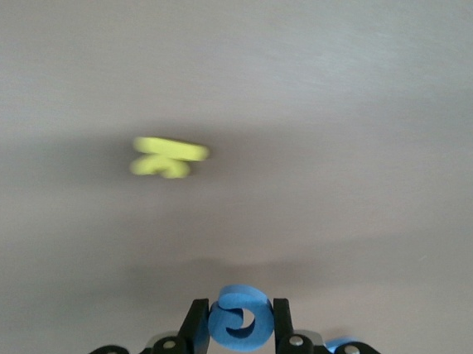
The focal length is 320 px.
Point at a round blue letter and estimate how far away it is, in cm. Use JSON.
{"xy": [240, 318], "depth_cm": 16.7}
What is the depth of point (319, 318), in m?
0.223
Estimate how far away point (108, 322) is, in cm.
22.0
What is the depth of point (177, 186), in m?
0.196
